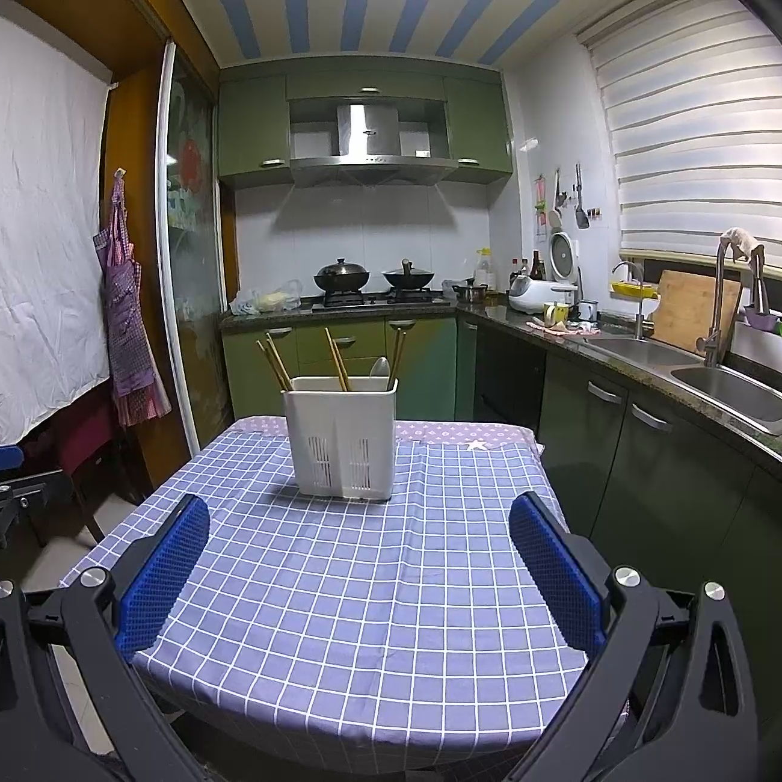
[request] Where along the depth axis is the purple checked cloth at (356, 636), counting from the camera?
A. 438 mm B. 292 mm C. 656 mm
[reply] B
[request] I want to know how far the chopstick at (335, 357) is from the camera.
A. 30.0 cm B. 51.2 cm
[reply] B
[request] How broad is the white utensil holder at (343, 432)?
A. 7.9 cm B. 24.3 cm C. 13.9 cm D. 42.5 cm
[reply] C
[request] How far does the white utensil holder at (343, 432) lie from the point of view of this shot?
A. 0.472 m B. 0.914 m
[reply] A
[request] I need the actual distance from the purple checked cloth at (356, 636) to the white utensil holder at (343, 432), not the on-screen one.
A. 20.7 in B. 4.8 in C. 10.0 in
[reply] C
